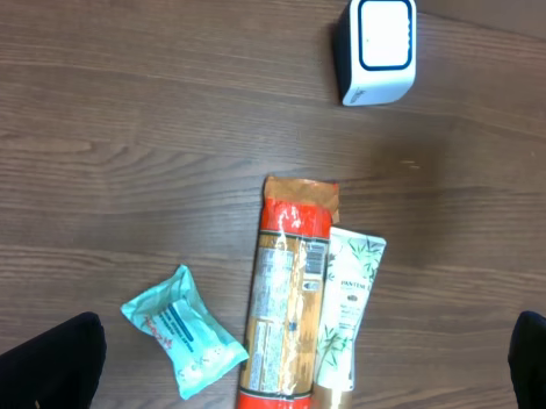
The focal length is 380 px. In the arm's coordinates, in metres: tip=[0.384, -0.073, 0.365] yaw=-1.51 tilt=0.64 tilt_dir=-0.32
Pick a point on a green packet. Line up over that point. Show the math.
Green packet: at (169, 314)
Spot straight below the gripper: (213, 267)
Error right in the picture ≈ -0.047 m
Error up in the picture ≈ -0.048 m
Picture right, in the arm's axes = (cos(yaw), sin(yaw)) = (cos(-1.51), sin(-1.51)) = (0.061, -0.998)
Picture up, in the arm's axes = (-sin(yaw), cos(yaw)) = (0.998, 0.061)
Move = error right · picture right + error up · picture up = -0.047 · (0.061, -0.998) + (-0.048) · (0.998, 0.061) = (-0.051, 0.044) m
Goal = tip + move = (0.384, -0.073) + (-0.051, 0.044) = (0.333, -0.029) m
Distance to move = √((-0.051)² + 0.044²) = 0.067 m
Lined up before moving (within 0.02 m)? 0.067 ≥ 0.02, so no
